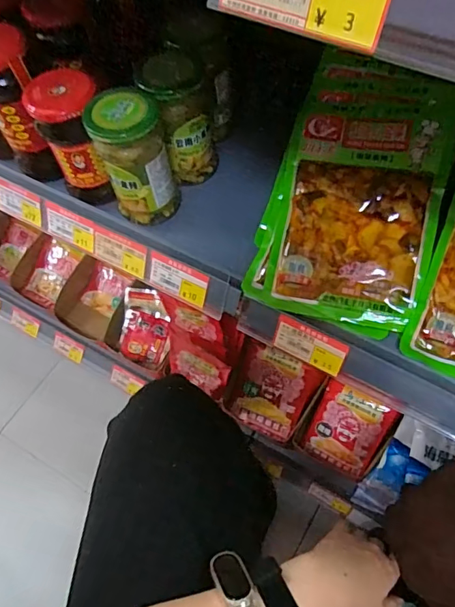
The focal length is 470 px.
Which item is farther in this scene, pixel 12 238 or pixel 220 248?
pixel 12 238

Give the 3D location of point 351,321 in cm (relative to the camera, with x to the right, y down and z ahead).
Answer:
(10.8, 1.6, 40.7)

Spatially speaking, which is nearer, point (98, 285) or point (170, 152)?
point (170, 152)

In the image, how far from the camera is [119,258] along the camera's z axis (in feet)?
1.681

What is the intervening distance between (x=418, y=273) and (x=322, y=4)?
0.259m

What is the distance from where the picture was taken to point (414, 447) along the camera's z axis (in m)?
0.602

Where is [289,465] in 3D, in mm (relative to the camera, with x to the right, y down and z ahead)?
(96, 252, 707)

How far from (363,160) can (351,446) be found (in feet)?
1.362

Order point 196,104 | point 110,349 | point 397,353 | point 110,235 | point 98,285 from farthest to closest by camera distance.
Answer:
point 98,285, point 110,349, point 110,235, point 196,104, point 397,353

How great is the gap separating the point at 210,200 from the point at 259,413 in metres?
0.355

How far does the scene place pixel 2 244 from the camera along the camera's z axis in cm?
98.2

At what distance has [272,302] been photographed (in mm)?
432

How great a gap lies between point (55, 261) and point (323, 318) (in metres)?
0.664

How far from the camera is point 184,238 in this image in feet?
1.671

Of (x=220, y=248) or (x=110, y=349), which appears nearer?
(x=220, y=248)

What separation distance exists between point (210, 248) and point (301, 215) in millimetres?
130

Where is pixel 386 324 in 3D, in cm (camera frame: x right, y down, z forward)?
(13.7, 1.8, 40.0)

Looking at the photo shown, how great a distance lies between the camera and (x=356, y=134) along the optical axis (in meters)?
0.428

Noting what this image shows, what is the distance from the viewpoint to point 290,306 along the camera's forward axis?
0.425 meters

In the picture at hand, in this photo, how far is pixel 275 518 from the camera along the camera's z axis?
2.273 feet

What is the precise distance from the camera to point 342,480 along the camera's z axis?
2.241 ft

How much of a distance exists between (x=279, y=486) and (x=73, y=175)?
1.700ft

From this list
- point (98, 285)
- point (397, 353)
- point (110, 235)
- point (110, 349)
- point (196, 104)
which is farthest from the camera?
point (98, 285)
